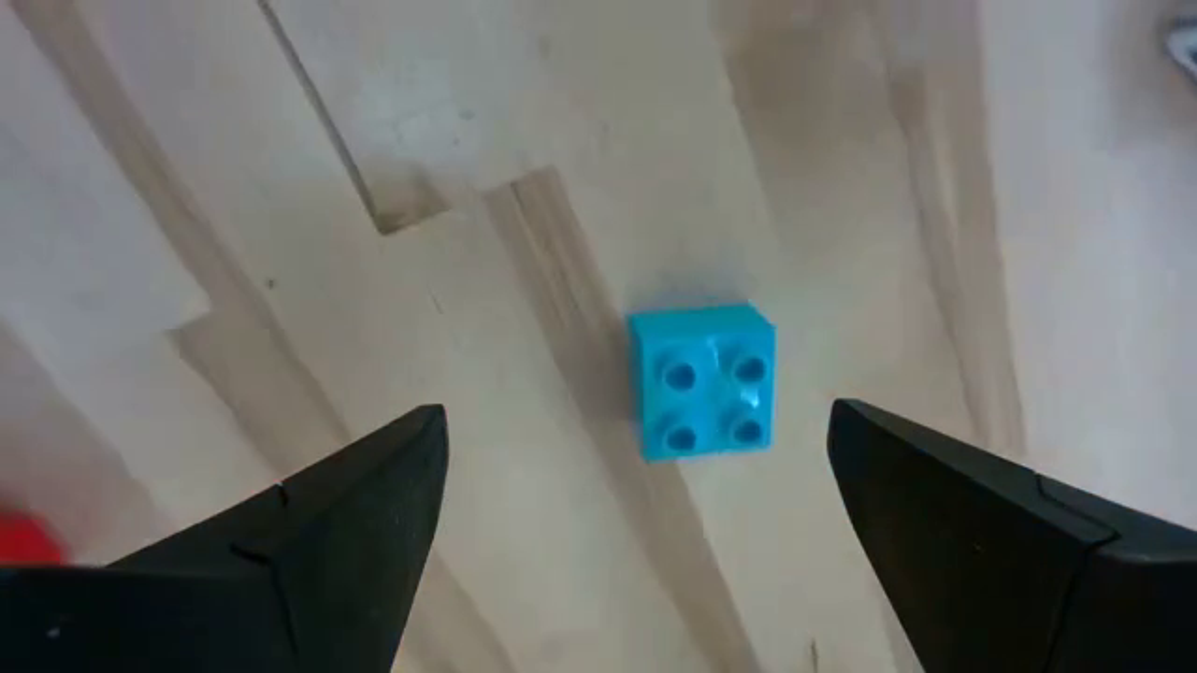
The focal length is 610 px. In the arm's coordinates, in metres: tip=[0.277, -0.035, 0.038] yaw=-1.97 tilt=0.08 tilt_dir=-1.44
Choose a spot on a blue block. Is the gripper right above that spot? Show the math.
Blue block: at (704, 348)
Where the gripper would land: (630, 362)
Error right in the image ≈ 0.016 m
Error up in the image ≈ 0.005 m
Image right, in the arm's axes = (cos(yaw), sin(yaw)) = (cos(-1.97), sin(-1.97)) = (-0.389, -0.921)
Image up, in the arm's axes = (-sin(yaw), cos(yaw)) = (0.921, -0.389)
Move = error right × image right + error up × image up = 0.016 × (-0.389, -0.921) + 0.005 × (0.921, -0.389) = (-0.002, -0.017) m
Target = tip + move = (0.277, -0.035) + (-0.002, -0.017) = (0.275, -0.052) m
Distance to move = √((-0.002)² + (-0.017)²) = 0.017 m
Lined up (within 0.02 m)? 0.017 < 0.02, so yes
